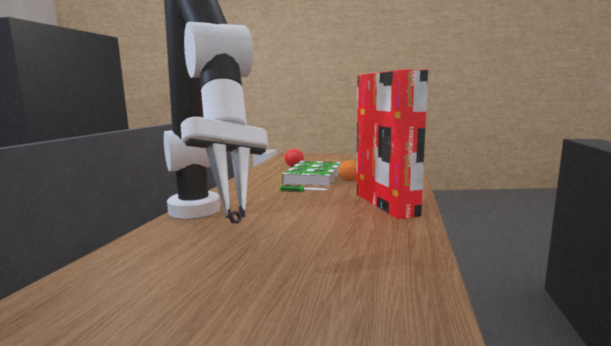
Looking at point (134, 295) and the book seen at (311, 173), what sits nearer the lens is point (134, 295).
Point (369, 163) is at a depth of 85.1 centimeters.
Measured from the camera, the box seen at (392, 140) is 74.6 centimeters away.
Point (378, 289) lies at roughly 48.8 centimeters from the camera.
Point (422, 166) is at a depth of 74.2 centimeters.
